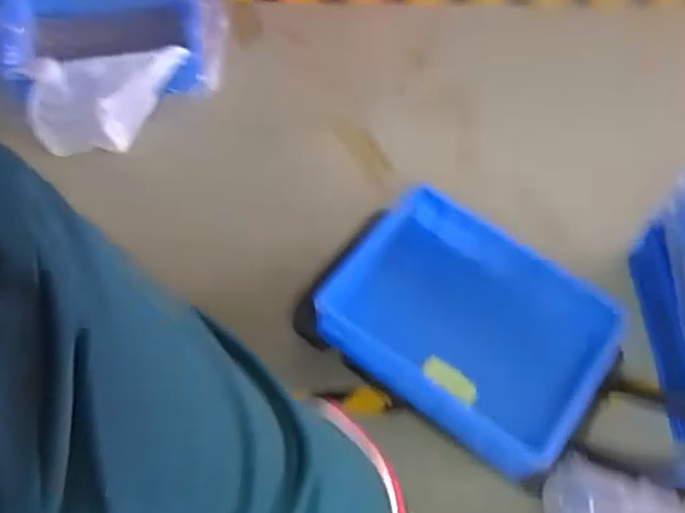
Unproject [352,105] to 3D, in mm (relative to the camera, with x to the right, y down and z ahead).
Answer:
(25, -369, 1571)

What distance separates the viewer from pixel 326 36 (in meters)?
1.541

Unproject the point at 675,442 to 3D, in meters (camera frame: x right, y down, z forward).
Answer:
(0.531, 0.297, 1.028)

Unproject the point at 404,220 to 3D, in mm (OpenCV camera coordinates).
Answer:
(106, -63, 1106)

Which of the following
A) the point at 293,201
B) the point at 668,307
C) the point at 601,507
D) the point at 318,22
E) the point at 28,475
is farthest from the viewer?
the point at 318,22

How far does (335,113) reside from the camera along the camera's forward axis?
5.203 feet

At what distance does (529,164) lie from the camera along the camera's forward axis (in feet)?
4.913

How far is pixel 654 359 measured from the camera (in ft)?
3.550

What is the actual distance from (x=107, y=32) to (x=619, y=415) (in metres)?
1.333

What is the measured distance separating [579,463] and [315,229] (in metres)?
0.707

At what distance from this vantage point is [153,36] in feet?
4.857

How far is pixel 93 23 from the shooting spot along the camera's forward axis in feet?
4.853

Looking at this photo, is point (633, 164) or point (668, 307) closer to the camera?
point (668, 307)

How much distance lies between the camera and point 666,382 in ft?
3.433

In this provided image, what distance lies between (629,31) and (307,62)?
0.810 m

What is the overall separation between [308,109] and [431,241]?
25.31 inches

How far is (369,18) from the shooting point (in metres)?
1.588

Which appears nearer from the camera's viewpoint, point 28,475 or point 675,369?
point 28,475

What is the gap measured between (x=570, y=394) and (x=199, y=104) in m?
0.943

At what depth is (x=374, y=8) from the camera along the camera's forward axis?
63.44 inches

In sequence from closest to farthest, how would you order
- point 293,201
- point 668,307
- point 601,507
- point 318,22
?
point 601,507 < point 668,307 < point 293,201 < point 318,22

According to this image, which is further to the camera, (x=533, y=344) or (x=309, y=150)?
(x=309, y=150)

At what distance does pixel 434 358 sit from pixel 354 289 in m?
0.187
